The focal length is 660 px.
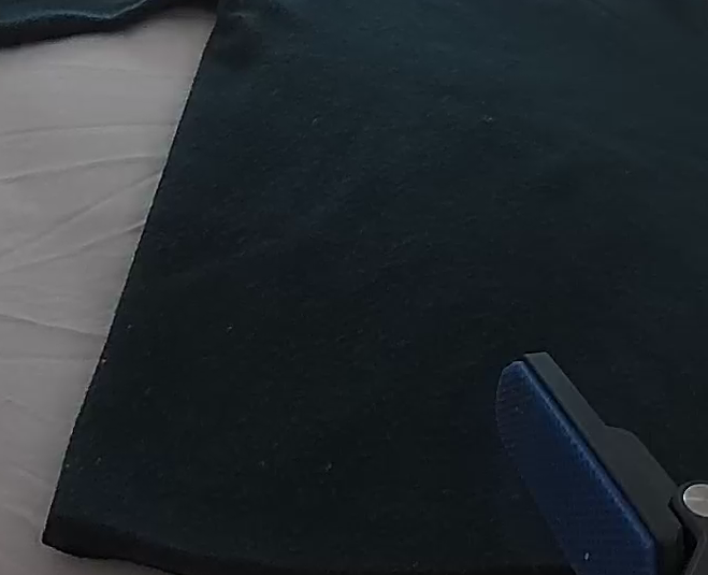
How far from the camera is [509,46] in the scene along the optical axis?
0.41m

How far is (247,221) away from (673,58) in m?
0.35

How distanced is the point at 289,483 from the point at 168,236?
0.12 m

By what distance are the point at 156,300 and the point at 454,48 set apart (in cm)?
24.8

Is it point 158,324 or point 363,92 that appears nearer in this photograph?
point 158,324

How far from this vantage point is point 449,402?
0.26 m

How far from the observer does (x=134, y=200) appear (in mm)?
295

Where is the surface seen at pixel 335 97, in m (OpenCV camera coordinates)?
(-0.009, -0.101, 0.347)

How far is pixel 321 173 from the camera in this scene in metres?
0.31

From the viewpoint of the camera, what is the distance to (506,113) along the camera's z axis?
1.185 ft

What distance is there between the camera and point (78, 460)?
0.22 metres

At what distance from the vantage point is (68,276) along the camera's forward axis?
267 mm

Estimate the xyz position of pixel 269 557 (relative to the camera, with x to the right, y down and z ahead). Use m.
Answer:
(-0.025, 0.092, 0.213)

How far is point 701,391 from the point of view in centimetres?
27.1

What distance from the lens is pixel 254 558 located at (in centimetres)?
21.2

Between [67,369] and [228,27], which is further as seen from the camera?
[228,27]

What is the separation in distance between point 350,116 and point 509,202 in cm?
9.4

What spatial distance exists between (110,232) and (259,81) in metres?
0.12

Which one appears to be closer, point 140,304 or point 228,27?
point 140,304

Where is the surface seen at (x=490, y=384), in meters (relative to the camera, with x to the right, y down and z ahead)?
(0.055, 0.039, 0.263)

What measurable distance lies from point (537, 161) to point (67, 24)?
0.945ft
